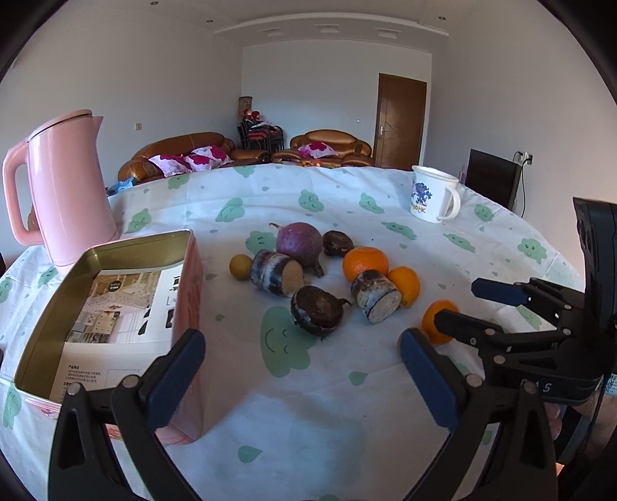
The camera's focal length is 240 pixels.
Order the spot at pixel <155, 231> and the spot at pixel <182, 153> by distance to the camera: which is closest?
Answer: The spot at pixel <155, 231>
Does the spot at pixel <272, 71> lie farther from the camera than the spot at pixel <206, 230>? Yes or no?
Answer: Yes
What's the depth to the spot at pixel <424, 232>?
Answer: 360mm
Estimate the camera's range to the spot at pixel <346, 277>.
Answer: 229mm
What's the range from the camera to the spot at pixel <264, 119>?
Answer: 3901mm
